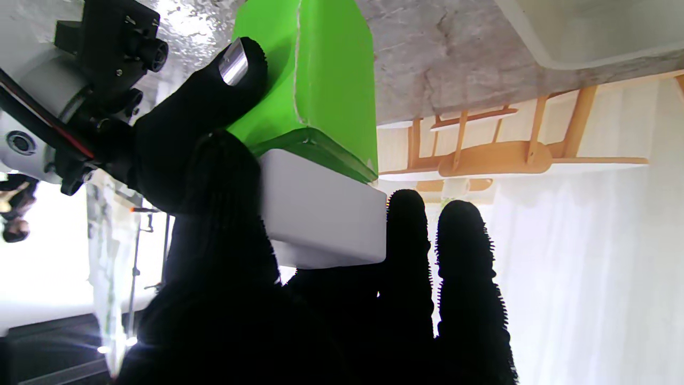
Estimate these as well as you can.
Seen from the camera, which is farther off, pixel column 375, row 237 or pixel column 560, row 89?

Pixel column 560, row 89

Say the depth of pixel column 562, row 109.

42.2 centimeters

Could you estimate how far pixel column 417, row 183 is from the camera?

57.8 centimeters

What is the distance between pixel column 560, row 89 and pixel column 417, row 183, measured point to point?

26.4 centimeters

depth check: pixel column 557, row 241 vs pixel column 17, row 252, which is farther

Pixel column 17, row 252

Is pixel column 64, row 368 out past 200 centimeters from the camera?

Yes

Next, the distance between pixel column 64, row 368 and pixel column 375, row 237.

400.0 centimeters

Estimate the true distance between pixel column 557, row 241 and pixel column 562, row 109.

19.9 centimeters

